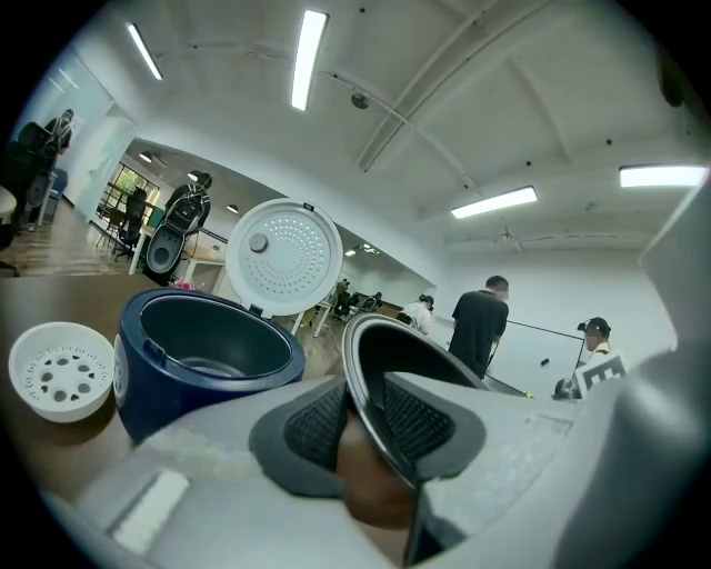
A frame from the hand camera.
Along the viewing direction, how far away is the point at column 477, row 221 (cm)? 259.7 centimeters
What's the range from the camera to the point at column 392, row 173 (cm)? 271.4 centimeters
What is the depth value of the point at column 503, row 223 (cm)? 203.0 centimeters
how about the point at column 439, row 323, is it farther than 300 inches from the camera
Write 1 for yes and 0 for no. 0
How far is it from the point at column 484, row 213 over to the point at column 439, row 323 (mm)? 2286 millimeters
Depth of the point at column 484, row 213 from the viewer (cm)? 232.3 centimeters
